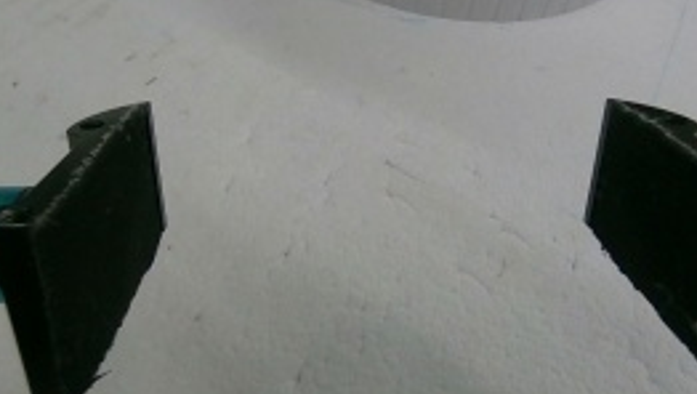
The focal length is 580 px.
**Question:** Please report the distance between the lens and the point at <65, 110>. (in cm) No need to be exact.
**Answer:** 18 cm.

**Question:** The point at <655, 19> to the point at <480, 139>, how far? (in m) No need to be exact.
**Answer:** 0.10 m.

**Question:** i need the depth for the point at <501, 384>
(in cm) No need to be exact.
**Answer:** 14 cm.

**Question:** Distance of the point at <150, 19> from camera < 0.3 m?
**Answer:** Yes.

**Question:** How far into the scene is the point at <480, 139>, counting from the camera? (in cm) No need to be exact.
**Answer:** 18 cm.

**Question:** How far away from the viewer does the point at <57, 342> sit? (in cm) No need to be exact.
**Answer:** 7 cm.

